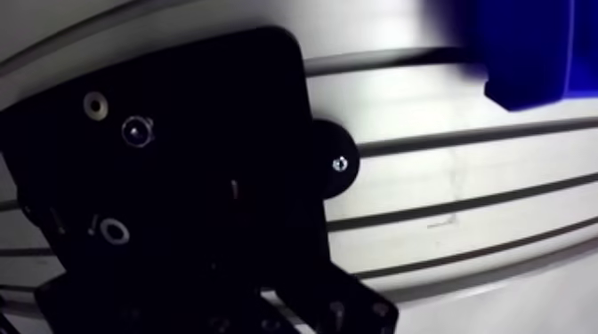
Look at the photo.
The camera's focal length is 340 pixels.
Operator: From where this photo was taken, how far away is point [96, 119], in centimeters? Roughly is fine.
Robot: 17 cm
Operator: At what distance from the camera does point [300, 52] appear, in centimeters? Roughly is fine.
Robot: 15 cm
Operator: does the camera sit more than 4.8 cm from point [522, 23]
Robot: yes
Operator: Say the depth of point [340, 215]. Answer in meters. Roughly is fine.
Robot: 0.21 m
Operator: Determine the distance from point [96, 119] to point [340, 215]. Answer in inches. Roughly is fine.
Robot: 6 in
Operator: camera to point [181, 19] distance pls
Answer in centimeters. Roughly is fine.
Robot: 15 cm
